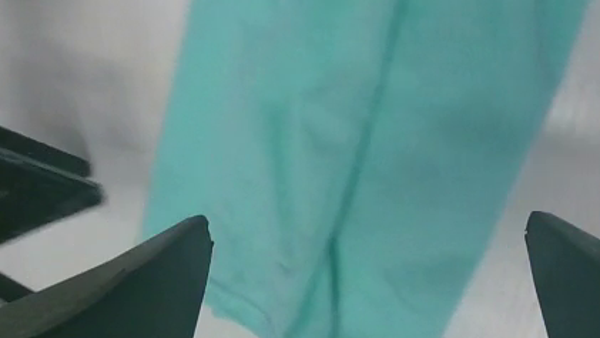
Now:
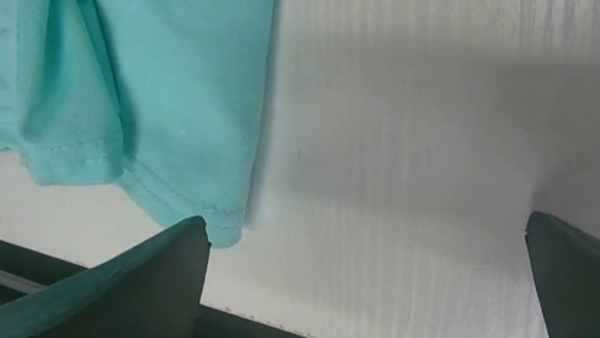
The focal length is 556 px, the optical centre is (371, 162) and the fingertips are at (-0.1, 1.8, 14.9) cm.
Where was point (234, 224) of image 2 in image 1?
out of view
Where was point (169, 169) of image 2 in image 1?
out of view
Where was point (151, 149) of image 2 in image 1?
out of view
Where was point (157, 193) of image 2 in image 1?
out of view
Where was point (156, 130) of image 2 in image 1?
out of view
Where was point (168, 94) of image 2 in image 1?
[370, 326]
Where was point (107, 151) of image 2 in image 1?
out of view
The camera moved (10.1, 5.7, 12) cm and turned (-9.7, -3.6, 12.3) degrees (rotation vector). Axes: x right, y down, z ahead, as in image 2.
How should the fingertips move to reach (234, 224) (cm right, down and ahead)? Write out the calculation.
Match in image 1: out of view, so can't triangulate
Depth ≈ 19.0 cm
Right of the camera = (x − centre x) × depth / focal length = (234 − 371) × 19.0 / 556 = -4.7 cm
Down from the camera = (y − centre y) × depth / focal length = (224 − 162) × 19.0 / 556 = 2.1 cm
From the fingertips = (right, down, depth) − fingertips = (-4.7, 2.1, 19.0) − (-0.1, 1.8, 14.9) = (-4.6, 0.3, 4.1) cm
Is that point where the fingertips would close? no
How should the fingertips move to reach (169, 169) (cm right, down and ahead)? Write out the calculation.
Match in image 1: out of view, so can't triangulate
Depth ≈ 19.5 cm
Right of the camera = (x − centre x) × depth / focal length = (169 − 371) × 19.5 / 556 = -7.1 cm
Down from the camera = (y − centre y) × depth / focal length = (169 − 162) × 19.5 / 556 = 0.2 cm
From the fingertips = (right, down, depth) − fingertips = (-7.1, 0.2, 19.5) − (-0.1, 1.8, 14.9) = (-7.0, -1.6, 4.6) cm
Is that point where the fingertips would close? no
